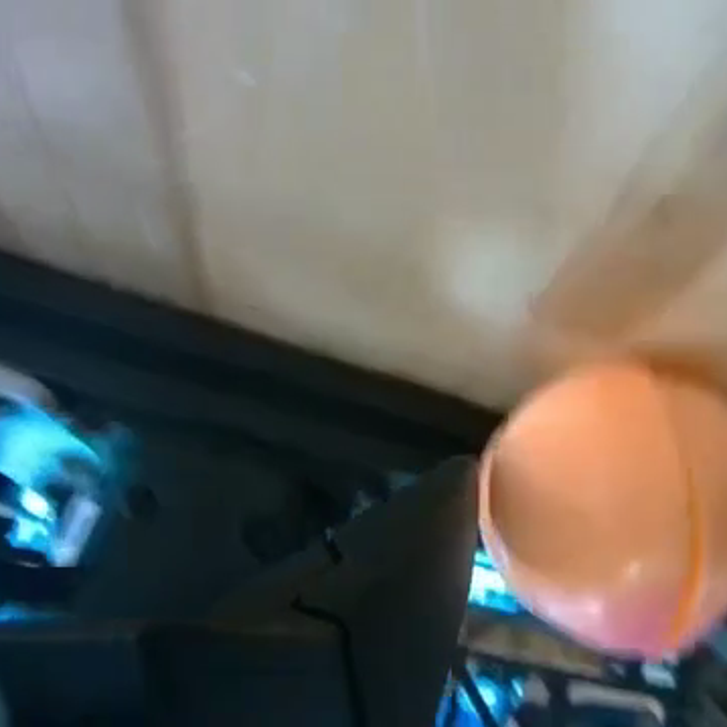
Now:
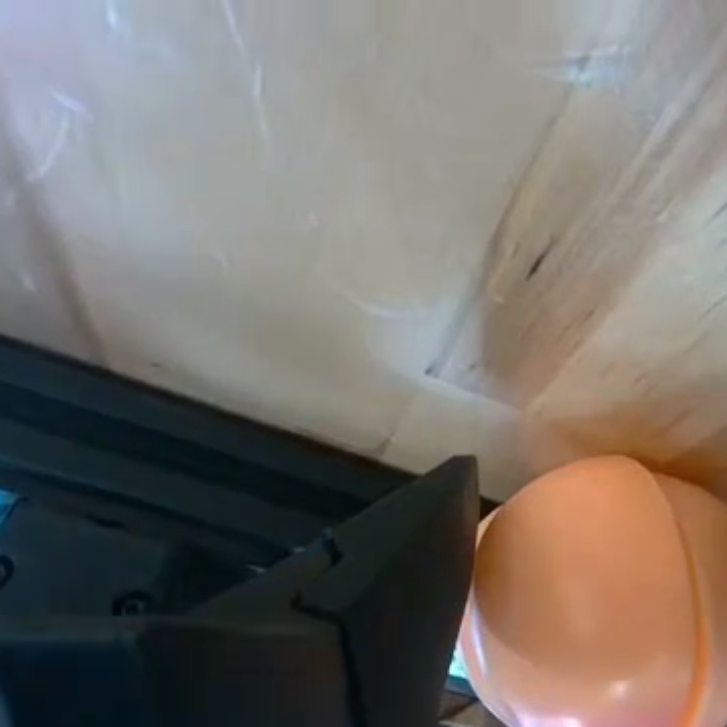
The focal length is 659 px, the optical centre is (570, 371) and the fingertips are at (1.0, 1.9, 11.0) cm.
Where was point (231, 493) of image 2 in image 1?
[329, 426]
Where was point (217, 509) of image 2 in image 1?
[318, 441]
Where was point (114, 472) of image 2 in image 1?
[226, 411]
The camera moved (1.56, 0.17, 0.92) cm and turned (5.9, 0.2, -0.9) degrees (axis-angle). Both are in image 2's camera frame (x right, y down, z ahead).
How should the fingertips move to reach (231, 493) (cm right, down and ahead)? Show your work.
In image 1: (329, 426)
Lens distortion: small
Corrected for the turn = (329, 426) rotated by (-5.9, -0.2, 0.9) degrees = (322, 491)
Parallax in x = 322 - 231 = 91 px
Pixels from centre = 322 - 570 = -248 px
Depth = (focal length * move right - pixels from centre * move ahead) / parallax = (659 * 1.56 - (-248) * 0.92) / 91 = (1028.04 - (-228.16)) / 91 = 1256.2 / 91 = 13.8 cm
Right of the camera = (x - centre x) * depth / focal length = (231 - 570) * 13.8 / 659 = -7.1 cm
Down from the camera = (y - centre y) * depth / focal length = (493 - 371) * 13.8 / 659 = 2.6 cm
From the fingertips = (right, down, depth) - fingertips = (-7.1, 2.6, 13.8) - (1.0, 1.9, 11.0) = (-8.1, 0.7, 2.8) cm
Between the fingers? no
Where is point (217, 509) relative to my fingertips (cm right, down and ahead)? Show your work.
In image 1: (318, 441)
Lens distortion: small
Corrected for the turn = (318, 441) rotated by (-5.9, -0.2, 0.9) degrees = (310, 507)
Parallax in x = 310 - 217 = 93 px
Pixels from centre = 310 - 570 = -260 px
Depth = (focal length * move right - pixels from centre * move ahead) / parallax = (659 * 1.56 - (-260) * 0.92) / 93 = (1028.04 - (-239.2)) / 93 = 1267.24 / 93 = 13.6 cm
Right of the camera = (x - centre x) * depth / focal length = (217 - 570) * 13.6 / 659 = -7.3 cm
Down from the camera = (y - centre y) * depth / focal length = (509 - 371) * 13.6 / 659 = 2.8 cm
From the fingertips = (right, down, depth) - fingertips = (-7.3, 2.8, 13.6) - (1.0, 1.9, 11.0) = (-8.3, 0.9, 2.6) cm
Between the fingers? no
